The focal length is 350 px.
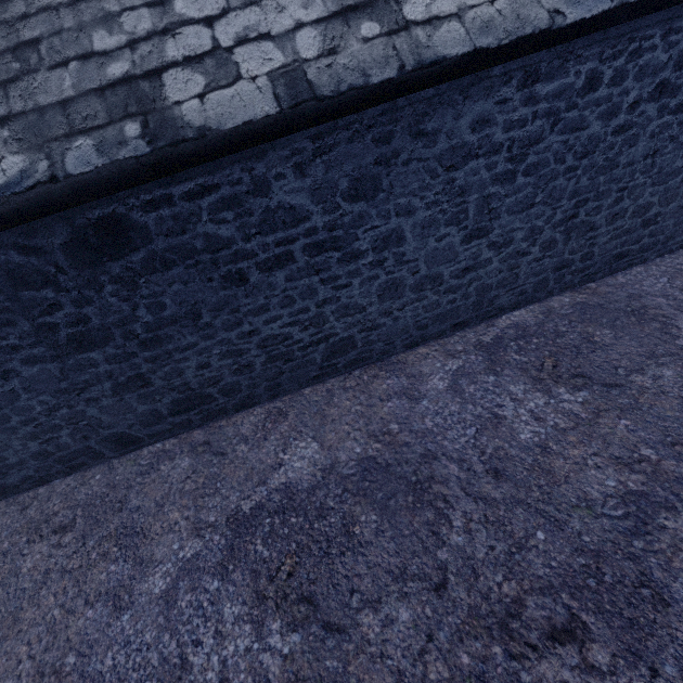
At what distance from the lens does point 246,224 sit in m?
3.10

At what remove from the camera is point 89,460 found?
4.25 meters

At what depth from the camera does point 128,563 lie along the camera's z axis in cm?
328

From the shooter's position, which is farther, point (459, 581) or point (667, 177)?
point (667, 177)

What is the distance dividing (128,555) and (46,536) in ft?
3.92

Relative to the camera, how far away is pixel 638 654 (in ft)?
6.85

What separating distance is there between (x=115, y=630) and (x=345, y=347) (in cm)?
330

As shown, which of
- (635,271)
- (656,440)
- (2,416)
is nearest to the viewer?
(656,440)

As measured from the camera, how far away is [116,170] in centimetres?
248

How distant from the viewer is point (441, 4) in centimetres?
266

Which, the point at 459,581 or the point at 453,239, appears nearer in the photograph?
the point at 459,581

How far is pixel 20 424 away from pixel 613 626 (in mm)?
5461

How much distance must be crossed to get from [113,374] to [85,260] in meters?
1.27

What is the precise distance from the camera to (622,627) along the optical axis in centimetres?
219

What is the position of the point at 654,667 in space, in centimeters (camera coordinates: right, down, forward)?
(184, 191, 203)

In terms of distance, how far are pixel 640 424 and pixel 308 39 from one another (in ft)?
13.9

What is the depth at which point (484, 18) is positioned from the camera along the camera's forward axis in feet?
8.61

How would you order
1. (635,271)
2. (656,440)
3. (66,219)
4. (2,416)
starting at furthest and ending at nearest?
1. (635,271)
2. (2,416)
3. (656,440)
4. (66,219)

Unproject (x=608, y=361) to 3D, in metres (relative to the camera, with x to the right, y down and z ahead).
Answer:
(2.82, 0.21, 3.66)

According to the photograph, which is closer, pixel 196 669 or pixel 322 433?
pixel 196 669

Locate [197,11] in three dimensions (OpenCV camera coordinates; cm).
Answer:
(-110, -253, 266)

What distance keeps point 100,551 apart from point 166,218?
10.8 feet

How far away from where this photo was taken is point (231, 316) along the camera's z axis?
11.8 ft
